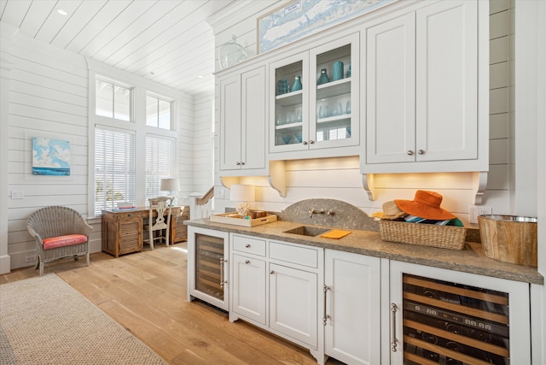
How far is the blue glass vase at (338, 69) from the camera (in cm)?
202.7
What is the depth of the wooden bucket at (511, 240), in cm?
127.2
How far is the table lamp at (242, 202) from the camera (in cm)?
265.8
